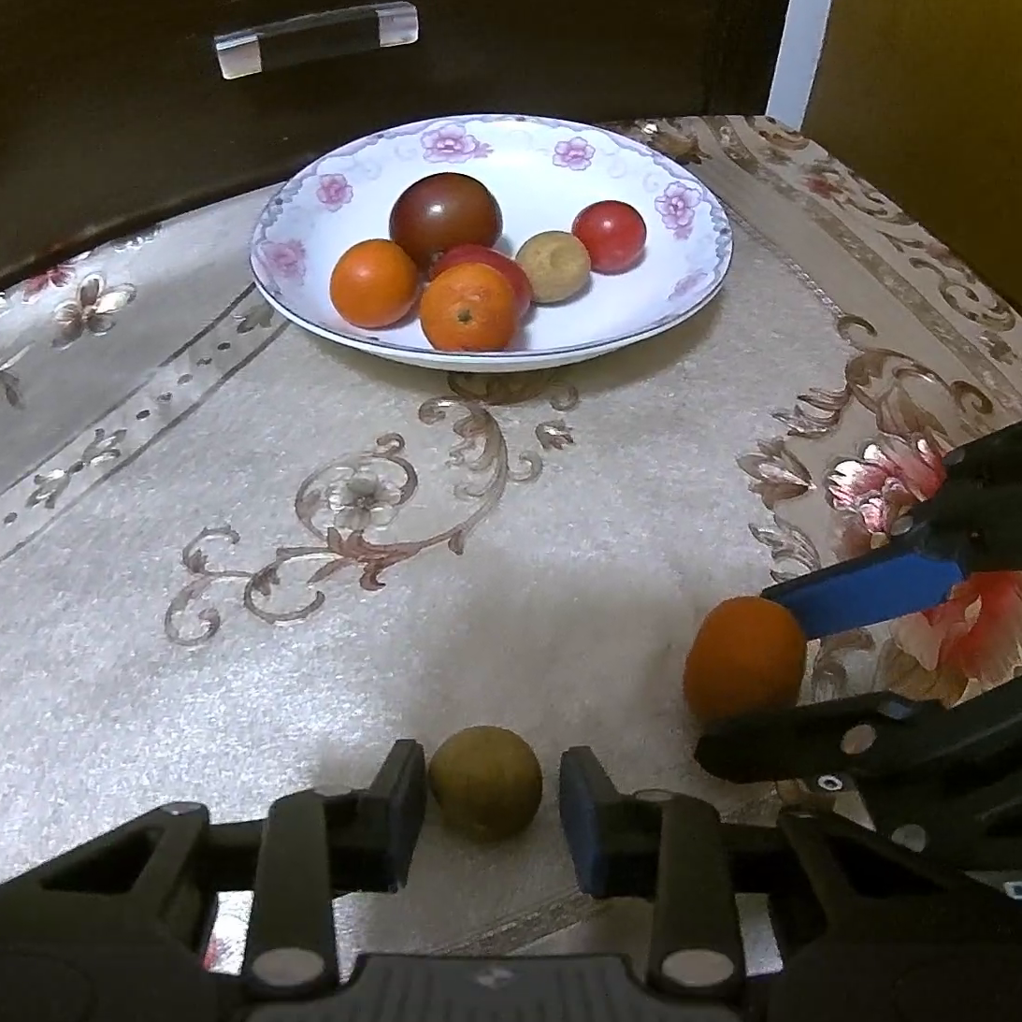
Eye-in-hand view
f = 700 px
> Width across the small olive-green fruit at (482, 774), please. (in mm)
around 22 mm
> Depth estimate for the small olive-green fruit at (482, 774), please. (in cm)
around 13.8 cm
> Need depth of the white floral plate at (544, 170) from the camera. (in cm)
around 27.7 cm
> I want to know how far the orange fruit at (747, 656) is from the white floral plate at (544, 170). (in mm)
around 248 mm
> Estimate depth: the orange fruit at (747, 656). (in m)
around 0.151 m
